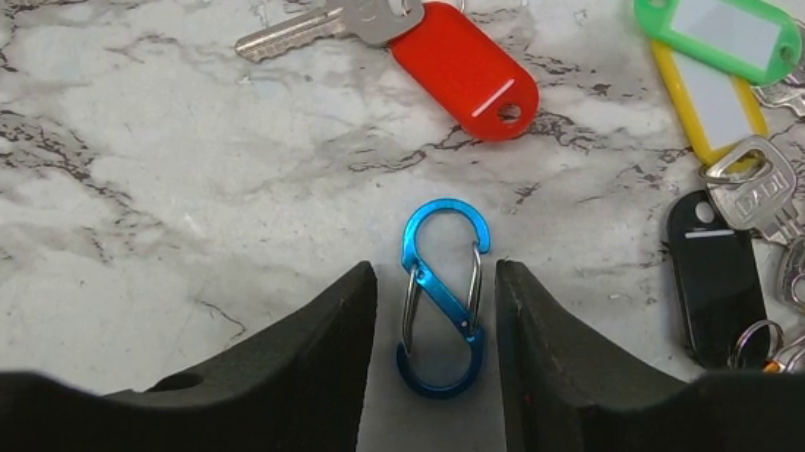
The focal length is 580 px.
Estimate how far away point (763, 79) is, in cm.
15.7
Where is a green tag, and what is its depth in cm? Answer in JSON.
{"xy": [710, 21], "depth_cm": 15.7}
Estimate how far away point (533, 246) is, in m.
0.154
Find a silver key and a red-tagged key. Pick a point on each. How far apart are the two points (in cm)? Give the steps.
Silver key: at (753, 202), depth: about 15.3 cm
Red-tagged key: at (460, 65), depth: about 15.2 cm
Difference across the image: about 8.6 cm
Depth difference = 15.3 - 15.2 = 0.1 cm
Total distance = sqrt(difference across the image^2 + depth difference^2) = sqrt(8.6^2 + 0.1^2) = 8.6 cm
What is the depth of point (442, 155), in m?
0.157
